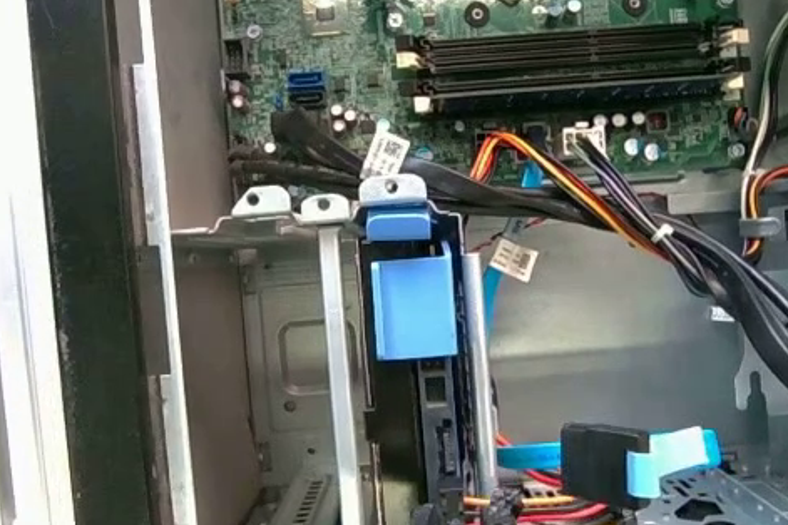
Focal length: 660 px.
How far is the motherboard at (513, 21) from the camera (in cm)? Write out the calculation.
Real size ≈ 24.0 cm
Endpoints: (221, 21), (738, 21)
Size in the image = 738 - 221 = 517 px
Distance = focal length * real size / size in the image = 660 * 24.0 / 517 = 30.6 cm
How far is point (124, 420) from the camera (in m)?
0.155
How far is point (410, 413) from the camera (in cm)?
17.8
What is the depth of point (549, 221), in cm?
33.0
